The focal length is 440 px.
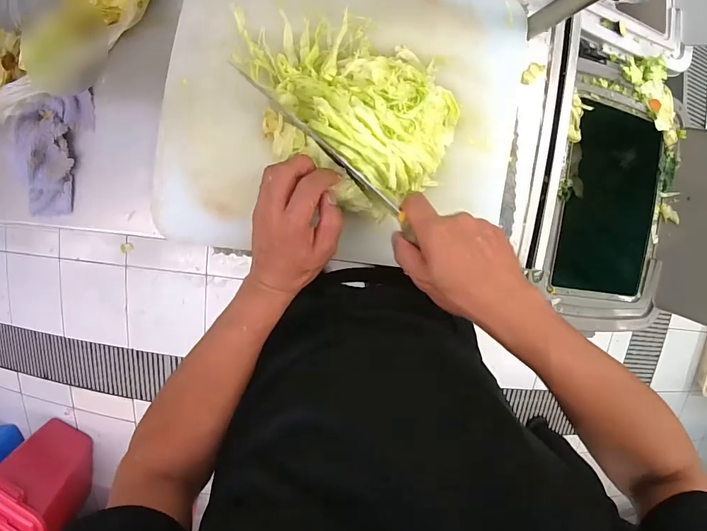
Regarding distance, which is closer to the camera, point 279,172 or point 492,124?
point 279,172

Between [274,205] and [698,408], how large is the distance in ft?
8.177

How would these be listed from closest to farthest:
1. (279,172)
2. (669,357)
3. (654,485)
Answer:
(654,485)
(279,172)
(669,357)

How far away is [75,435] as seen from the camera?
1396 millimetres

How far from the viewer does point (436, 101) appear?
0.429 meters

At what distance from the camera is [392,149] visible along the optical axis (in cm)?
40.3

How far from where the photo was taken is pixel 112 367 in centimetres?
139.4

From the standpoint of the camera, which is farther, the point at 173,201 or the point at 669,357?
the point at 669,357

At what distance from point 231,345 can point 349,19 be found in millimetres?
352

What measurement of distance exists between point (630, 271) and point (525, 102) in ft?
1.667

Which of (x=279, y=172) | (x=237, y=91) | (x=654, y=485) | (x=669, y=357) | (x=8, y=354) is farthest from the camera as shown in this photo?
(x=669, y=357)

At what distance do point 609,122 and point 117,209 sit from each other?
3.505 feet

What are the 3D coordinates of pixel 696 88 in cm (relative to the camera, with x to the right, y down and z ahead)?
(142.1, -79.0, 130.8)

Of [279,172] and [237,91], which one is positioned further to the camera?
[237,91]

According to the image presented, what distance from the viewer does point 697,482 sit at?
0.236 meters

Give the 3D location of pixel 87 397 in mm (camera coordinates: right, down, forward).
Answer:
(-1034, 480, 1389)

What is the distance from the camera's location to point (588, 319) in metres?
0.721

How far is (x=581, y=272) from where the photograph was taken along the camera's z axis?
0.926 m

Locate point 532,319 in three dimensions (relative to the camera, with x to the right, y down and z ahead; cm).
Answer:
(14.3, 4.3, 32.7)

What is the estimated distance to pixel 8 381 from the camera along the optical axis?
135.9 centimetres

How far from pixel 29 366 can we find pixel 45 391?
12.2 cm

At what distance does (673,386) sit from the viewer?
5.056 feet

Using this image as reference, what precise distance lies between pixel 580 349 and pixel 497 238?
119 mm
